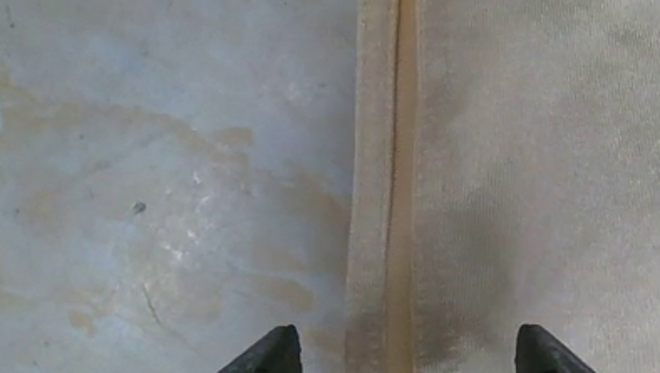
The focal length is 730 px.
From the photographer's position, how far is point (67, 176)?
161 millimetres

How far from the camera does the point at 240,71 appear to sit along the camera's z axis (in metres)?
0.156

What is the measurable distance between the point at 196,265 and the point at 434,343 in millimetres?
56

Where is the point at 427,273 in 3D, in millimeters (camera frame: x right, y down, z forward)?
(22, 20, 162)

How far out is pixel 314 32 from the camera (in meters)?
0.154

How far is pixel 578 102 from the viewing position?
0.154m

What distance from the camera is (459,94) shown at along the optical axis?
0.155m

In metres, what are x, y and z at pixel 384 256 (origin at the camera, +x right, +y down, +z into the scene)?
(0.012, 0.016, 0.161)

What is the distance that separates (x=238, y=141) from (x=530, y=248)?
0.068 metres

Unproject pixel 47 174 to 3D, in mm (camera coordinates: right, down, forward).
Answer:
(-58, -2, 161)

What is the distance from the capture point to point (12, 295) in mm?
166

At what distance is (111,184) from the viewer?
0.161m

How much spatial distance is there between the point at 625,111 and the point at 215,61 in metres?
0.088

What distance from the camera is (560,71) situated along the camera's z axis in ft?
0.502

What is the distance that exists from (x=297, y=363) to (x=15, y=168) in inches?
2.83

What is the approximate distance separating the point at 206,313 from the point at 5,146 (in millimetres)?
54

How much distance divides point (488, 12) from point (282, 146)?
0.052m

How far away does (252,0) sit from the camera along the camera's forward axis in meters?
0.153
